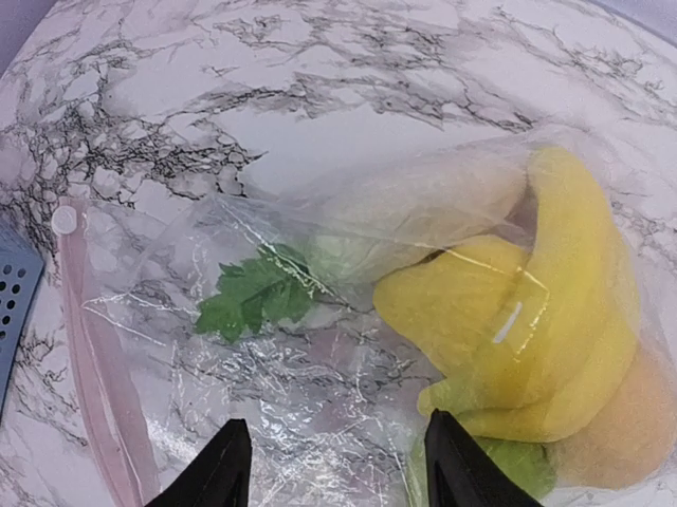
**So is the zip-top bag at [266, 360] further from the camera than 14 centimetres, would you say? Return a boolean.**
True

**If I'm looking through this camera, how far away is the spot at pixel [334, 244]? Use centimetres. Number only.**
16.9

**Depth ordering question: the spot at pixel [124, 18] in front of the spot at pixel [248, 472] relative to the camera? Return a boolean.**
False

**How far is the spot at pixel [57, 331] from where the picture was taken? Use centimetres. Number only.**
23.0

